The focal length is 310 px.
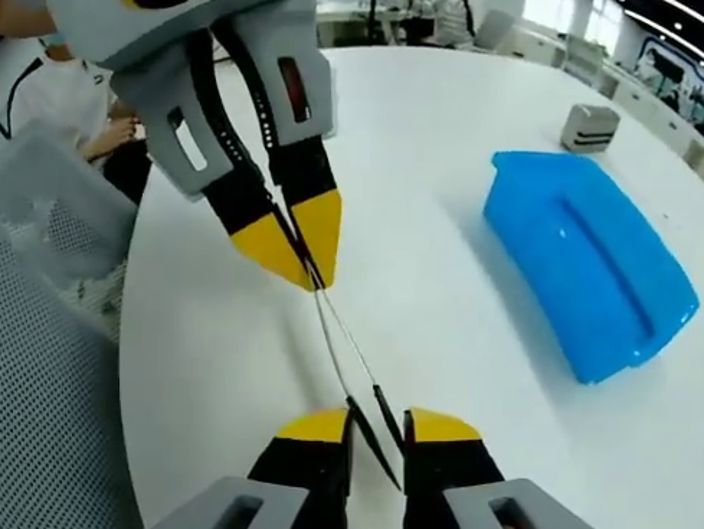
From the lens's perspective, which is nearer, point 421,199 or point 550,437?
point 550,437

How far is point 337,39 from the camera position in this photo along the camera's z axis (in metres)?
1.995

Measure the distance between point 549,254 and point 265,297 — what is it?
173mm

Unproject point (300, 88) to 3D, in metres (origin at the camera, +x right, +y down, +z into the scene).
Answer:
(-0.020, -0.064, 0.097)

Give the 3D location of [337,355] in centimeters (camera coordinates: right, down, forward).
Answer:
(-0.8, 4.8, 15.5)

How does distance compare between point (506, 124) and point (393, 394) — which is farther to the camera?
point (506, 124)

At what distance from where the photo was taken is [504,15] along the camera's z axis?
1.426m

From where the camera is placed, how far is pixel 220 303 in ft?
0.570

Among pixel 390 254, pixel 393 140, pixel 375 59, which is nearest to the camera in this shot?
pixel 390 254

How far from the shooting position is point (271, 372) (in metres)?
0.149

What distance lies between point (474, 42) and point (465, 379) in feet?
7.596

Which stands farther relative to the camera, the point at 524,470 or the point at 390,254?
the point at 390,254

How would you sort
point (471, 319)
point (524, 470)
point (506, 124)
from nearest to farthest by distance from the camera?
point (524, 470) < point (471, 319) < point (506, 124)

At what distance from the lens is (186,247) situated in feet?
0.663

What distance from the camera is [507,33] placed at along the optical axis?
1514 millimetres

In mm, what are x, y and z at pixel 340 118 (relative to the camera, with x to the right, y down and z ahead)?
(-16, -166, 320)

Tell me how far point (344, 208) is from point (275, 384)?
134 mm

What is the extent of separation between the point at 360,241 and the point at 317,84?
119 millimetres

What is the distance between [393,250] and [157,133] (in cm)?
15.4

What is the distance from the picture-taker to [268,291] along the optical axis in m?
0.180

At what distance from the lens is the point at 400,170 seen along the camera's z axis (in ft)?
0.835

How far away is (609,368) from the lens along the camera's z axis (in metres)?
0.111

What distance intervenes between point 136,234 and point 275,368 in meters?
0.178
